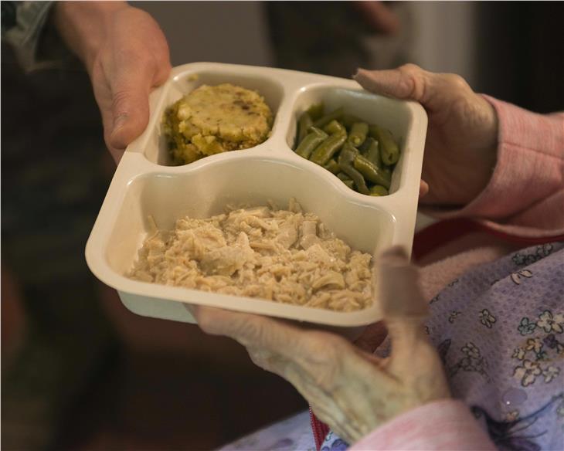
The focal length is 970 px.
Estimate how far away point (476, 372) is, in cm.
54.1
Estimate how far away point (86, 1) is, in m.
0.728
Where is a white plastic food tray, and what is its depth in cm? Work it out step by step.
Pixel: (255, 188)
Endpoints: (90, 234), (424, 141)
Span in the image = √((424 − 90)² + (234 − 141)²) = 347 px
True span ≈ 21.6 cm
Depth = focal length × true span ÷ span in the image = 970 × 21.6 ÷ 347 = 60.4 cm
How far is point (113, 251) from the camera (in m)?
0.560
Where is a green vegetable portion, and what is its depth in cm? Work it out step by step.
Pixel: (348, 148)
Endpoints: (299, 118), (392, 174)
Span in the image = √((392 − 299)² + (174 − 118)²) = 109 px
True span ≈ 7.1 cm
Depth = focal length × true span ÷ span in the image = 970 × 7.1 ÷ 109 = 63.2 cm
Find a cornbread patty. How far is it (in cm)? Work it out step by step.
Pixel: (215, 122)
Endpoints: (165, 134), (270, 109)
Span in the image = √((270 − 165)² + (134 − 109)²) = 108 px
True span ≈ 7.0 cm
Depth = focal length × true span ÷ span in the image = 970 × 7.0 ÷ 108 = 62.9 cm
